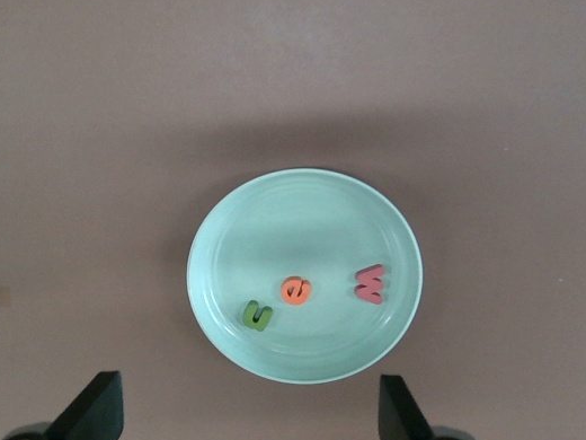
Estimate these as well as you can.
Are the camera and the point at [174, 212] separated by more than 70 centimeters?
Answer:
nope
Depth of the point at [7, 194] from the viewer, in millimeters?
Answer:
380 millimeters
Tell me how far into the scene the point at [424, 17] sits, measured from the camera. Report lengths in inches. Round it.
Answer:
13 inches
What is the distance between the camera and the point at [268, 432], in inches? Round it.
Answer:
18 inches
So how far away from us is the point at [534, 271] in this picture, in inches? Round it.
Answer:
15 inches
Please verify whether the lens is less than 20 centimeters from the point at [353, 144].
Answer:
nope
